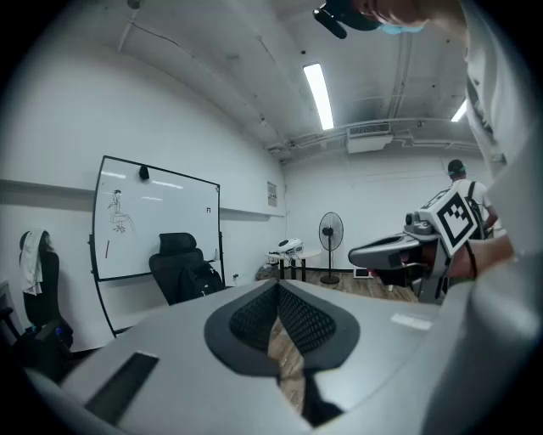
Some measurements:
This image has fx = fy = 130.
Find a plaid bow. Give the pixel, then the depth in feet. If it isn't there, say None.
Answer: None
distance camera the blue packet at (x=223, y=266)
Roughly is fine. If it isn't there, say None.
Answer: None
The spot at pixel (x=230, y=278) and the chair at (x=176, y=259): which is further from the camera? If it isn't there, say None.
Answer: The spot at pixel (x=230, y=278) is the more distant one.
